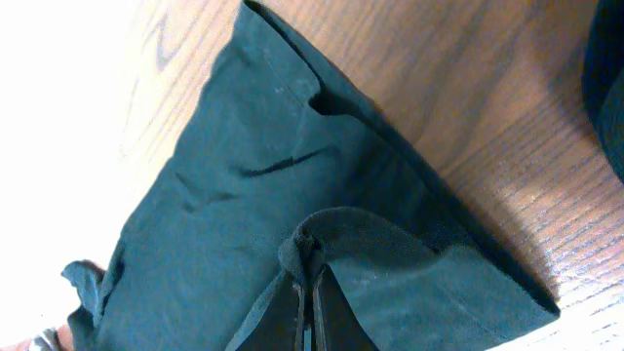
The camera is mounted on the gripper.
- Depth of the surface at (164, 268) from the viewer (cm)? A rough figure will do.
- 31 centimetres.
- Depth of the surface at (585, 322) from the viewer (cm)? A rough figure will do.
- 12 centimetres.
- Depth of the surface at (316, 113) from the viewer (cm)? A rough figure will do.
- 19 centimetres.
- Depth of the surface at (487, 188) from the viewer (cm)? A rough figure will do.
- 14 centimetres.
- Depth of the surface at (531, 201) from the viewer (cm)? A rough figure will do.
- 13 centimetres.
- Depth of the surface at (424, 49) from the viewer (cm)? A rough figure will do.
- 16 centimetres.
- What's the depth of the surface at (533, 102) in this frame (cm)? A rough figure will do.
- 13 centimetres.
